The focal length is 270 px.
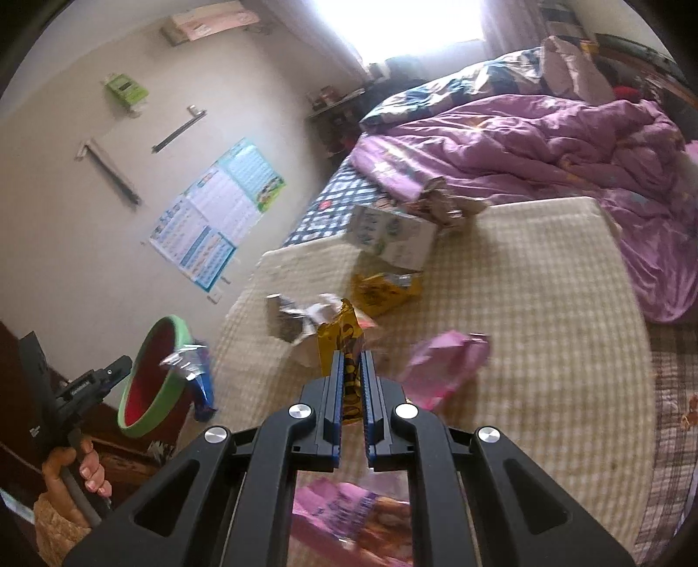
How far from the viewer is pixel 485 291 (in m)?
0.229

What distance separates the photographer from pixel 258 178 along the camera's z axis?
1925 millimetres

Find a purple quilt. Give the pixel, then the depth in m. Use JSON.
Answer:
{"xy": [545, 144], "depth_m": 0.591}

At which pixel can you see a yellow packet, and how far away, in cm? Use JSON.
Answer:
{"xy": [384, 289], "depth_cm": 25.6}

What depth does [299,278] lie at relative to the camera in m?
0.385

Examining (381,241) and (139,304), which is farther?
(139,304)

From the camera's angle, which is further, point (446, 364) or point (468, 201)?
point (468, 201)

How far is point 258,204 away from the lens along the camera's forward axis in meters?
1.943

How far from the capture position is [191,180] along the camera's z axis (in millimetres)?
1456

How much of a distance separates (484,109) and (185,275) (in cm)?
197.6

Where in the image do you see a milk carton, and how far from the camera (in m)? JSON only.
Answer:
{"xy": [392, 237], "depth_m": 0.265}

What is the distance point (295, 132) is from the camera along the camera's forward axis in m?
2.230

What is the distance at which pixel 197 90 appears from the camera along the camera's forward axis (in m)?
1.346

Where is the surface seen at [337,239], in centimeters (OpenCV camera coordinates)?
(-1.8, -8.2, 39.6)

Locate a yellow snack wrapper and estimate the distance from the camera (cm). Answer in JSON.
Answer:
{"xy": [340, 340], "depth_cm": 13.1}

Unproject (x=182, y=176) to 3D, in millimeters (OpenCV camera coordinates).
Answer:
(-1102, -774, 1398)

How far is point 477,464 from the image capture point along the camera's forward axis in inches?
2.21

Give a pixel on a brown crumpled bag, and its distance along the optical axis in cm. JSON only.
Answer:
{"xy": [449, 204], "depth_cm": 27.2}

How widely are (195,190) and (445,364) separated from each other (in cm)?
187.5

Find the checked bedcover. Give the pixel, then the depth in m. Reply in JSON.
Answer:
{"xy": [523, 305], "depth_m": 0.201}

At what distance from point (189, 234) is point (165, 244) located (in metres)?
0.185

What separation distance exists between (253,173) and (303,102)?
1199mm
